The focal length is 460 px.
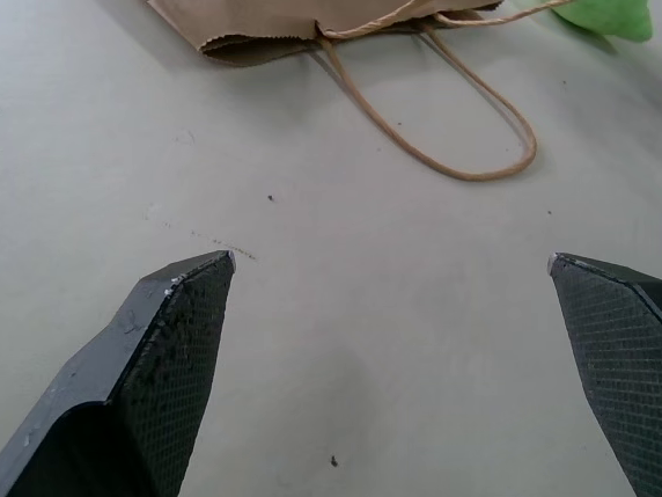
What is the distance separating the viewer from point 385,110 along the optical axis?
206mm

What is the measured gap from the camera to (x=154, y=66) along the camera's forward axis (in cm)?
17.9

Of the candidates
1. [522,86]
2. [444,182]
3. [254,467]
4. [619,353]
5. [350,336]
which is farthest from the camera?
[522,86]

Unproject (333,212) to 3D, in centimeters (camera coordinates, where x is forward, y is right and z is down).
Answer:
(16.5, 0.1, -1.3)

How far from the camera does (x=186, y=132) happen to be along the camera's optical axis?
0.165m

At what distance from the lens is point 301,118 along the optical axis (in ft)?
0.612

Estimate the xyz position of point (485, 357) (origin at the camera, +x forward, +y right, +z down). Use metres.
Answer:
(0.152, 0.052, 0.037)

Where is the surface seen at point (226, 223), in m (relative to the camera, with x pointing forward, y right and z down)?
(0.150, -0.034, -0.008)

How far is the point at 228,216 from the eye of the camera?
0.151 metres

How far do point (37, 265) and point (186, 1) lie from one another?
125 millimetres

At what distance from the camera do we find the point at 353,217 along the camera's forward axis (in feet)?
0.548

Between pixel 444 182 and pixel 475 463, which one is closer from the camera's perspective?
pixel 475 463

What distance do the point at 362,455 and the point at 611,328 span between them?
7.4cm

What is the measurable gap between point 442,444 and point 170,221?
0.106 meters

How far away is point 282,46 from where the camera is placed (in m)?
0.206

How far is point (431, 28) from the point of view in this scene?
0.252 meters

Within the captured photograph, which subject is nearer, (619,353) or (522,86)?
(619,353)

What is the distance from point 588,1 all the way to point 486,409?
290 mm

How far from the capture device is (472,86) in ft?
0.786

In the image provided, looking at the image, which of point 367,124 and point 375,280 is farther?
point 367,124

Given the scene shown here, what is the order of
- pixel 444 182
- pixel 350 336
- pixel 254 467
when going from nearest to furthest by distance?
pixel 254 467 < pixel 350 336 < pixel 444 182

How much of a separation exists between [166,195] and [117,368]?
0.098 metres

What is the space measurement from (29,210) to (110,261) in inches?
1.12
